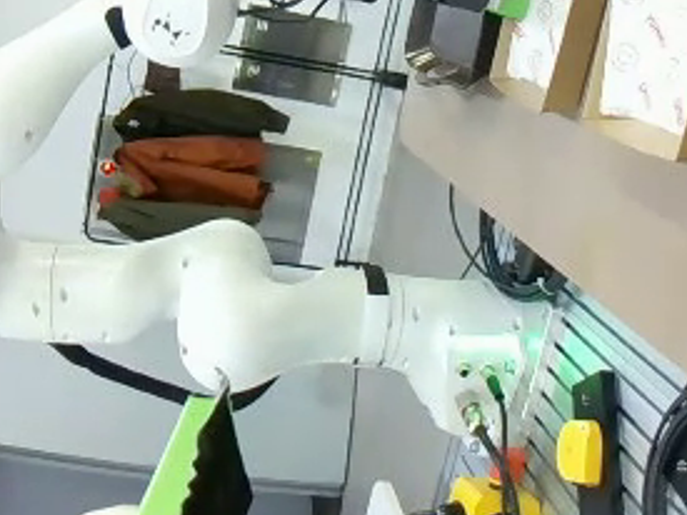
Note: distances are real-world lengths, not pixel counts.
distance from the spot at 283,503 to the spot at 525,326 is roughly 410.2 centimeters
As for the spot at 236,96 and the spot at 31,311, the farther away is the spot at 236,96.
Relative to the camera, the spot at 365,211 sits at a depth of 459.4 centimeters.
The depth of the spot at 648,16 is 53.2 centimeters.
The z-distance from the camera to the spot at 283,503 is 487.4 centimeters.
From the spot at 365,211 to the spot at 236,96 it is 88.4 centimeters.
